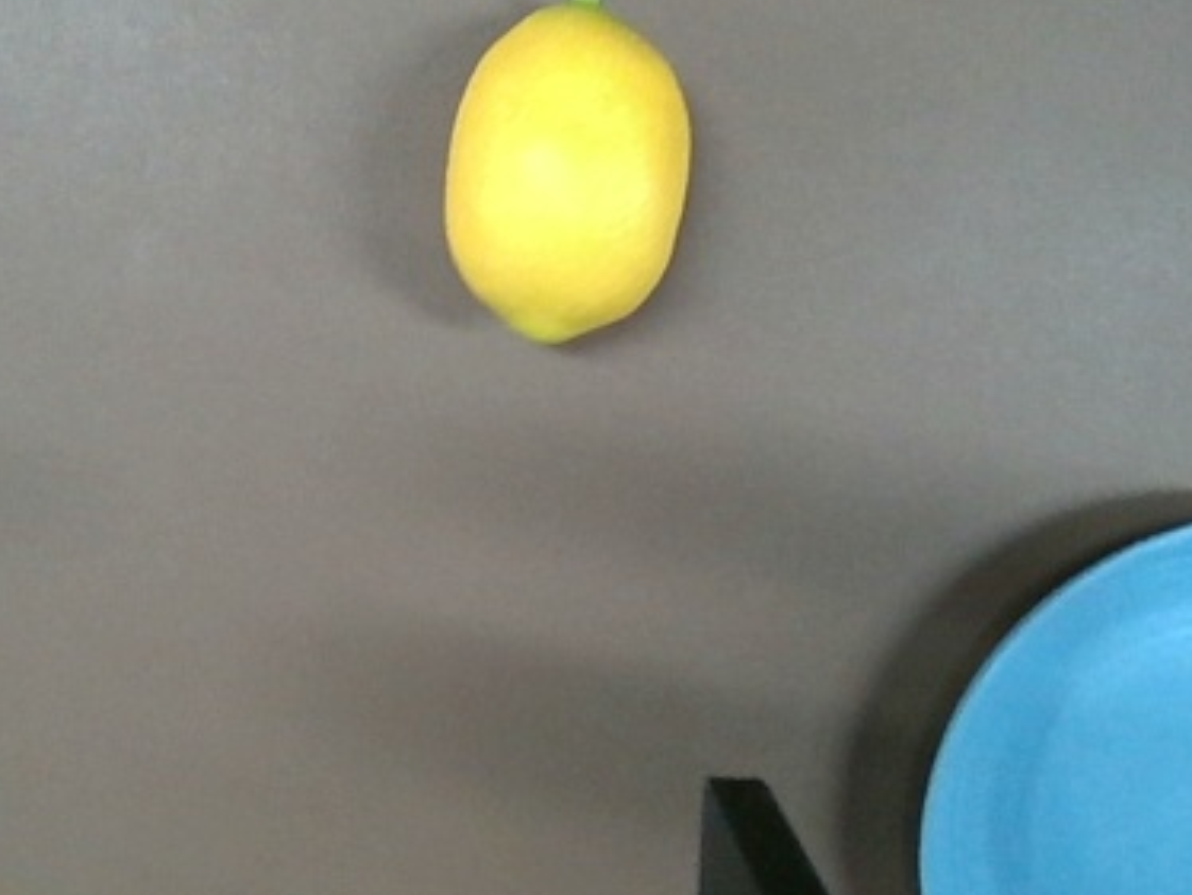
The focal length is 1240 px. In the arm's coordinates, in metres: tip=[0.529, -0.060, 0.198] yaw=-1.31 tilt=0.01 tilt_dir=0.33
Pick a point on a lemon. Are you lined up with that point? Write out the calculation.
Lemon: pixel (568, 179)
Where the gripper would land: (385, 527)
Gap right in the image: about 0.048 m
Gap up in the image: about 0.097 m
Image right, in the arm's axes = (cos(yaw), sin(yaw)) = (cos(-1.31), sin(-1.31)) = (0.258, -0.966)
Image up, in the arm's axes = (-sin(yaw), cos(yaw)) = (0.966, 0.258)
Move = gap right * image right + gap up * image up = 0.048 * (0.258, -0.966) + 0.097 * (0.966, 0.258) = (0.106, -0.021) m
Goal = tip + move = (0.529, -0.060) + (0.106, -0.021) = (0.635, -0.081) m
Length of the move = sqrt(0.106^2 + (-0.021)^2) = 0.108 m
Lined up (within 0.02 m)? 0.108 >= 0.02, so no
